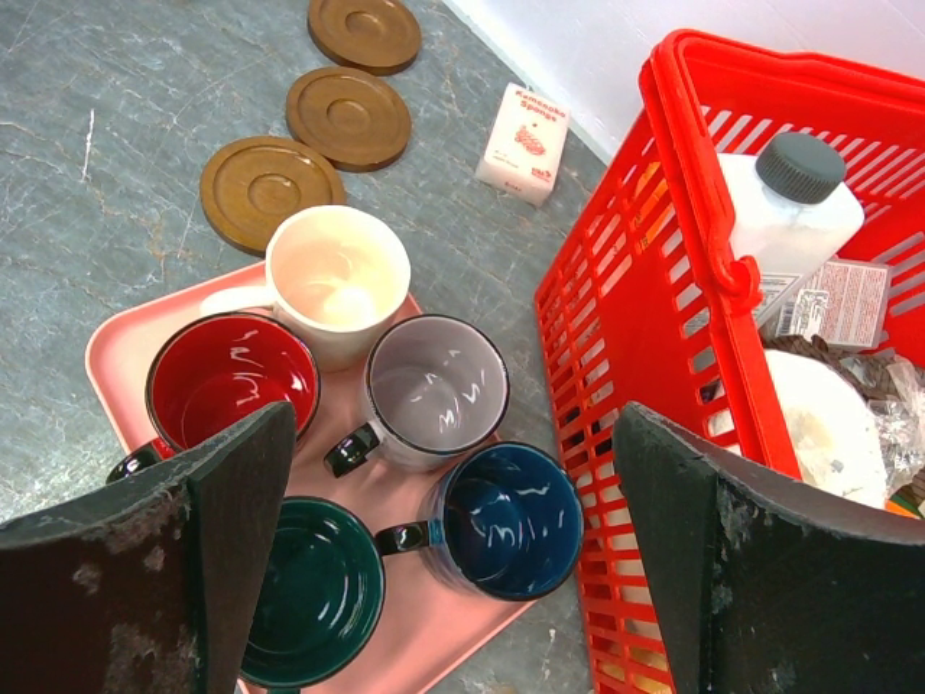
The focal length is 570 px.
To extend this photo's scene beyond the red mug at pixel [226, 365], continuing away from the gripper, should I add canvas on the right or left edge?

Left

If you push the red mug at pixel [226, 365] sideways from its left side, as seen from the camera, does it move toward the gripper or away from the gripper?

Toward the gripper

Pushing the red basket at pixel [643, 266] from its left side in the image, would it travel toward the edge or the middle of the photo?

The edge

